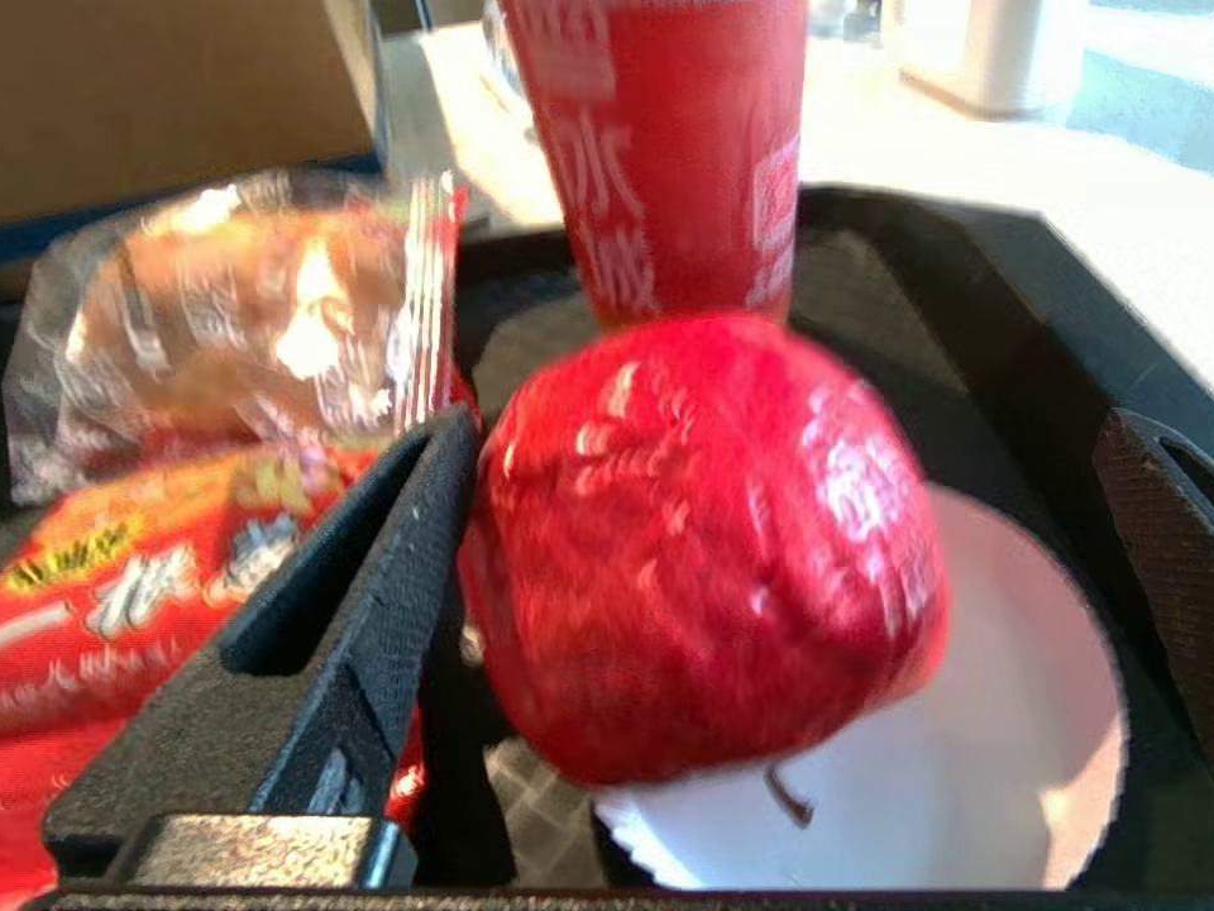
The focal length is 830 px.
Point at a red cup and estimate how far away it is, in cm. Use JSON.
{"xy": [672, 152], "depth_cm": 18.8}
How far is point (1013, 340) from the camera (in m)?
0.23
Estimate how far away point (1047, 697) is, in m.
0.16
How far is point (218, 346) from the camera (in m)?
0.19
